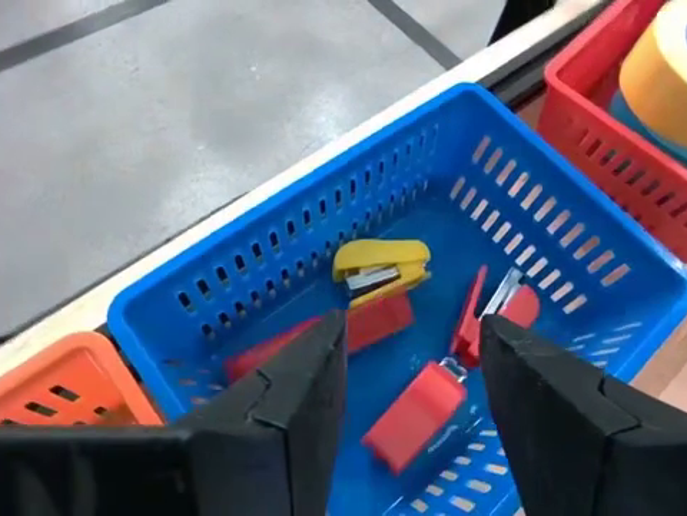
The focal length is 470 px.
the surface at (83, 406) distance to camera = 141 mm.
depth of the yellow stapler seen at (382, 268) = 178 mm.
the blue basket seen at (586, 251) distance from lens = 167 mm.
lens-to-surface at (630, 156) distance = 176 mm.
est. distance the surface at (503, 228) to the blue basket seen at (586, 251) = 38 mm.
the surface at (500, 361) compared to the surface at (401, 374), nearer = The surface at (500, 361).
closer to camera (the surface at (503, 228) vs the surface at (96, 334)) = The surface at (96, 334).
